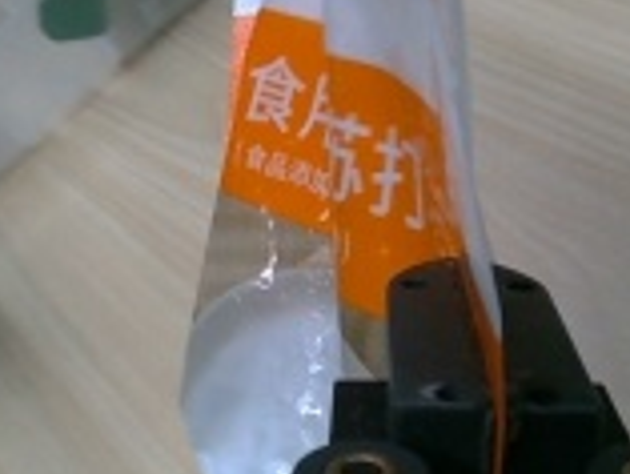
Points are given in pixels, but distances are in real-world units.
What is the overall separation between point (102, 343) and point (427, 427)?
23.2 cm

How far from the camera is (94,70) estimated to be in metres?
0.378

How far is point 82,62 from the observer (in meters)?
0.372

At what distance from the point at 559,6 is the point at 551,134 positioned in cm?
6.0

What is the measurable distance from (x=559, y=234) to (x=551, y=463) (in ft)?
0.573

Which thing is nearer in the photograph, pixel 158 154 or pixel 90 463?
pixel 90 463

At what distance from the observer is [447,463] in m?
0.075

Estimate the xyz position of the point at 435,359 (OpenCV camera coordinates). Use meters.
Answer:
(0.012, 0.012, 0.083)

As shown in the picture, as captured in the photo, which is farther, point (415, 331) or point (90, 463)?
point (90, 463)

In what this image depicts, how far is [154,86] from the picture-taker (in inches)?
14.72

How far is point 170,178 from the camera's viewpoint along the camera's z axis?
1.085ft

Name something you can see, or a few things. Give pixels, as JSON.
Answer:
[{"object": "orange-and-white bag", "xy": [339, 166]}]

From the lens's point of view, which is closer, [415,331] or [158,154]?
[415,331]

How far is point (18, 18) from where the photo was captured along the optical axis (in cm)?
34.2

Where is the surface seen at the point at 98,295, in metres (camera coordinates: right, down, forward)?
(-0.074, 0.020, 0.308)

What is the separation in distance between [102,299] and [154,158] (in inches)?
2.54

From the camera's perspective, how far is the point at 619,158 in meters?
0.247

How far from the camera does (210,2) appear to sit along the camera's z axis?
0.395 meters
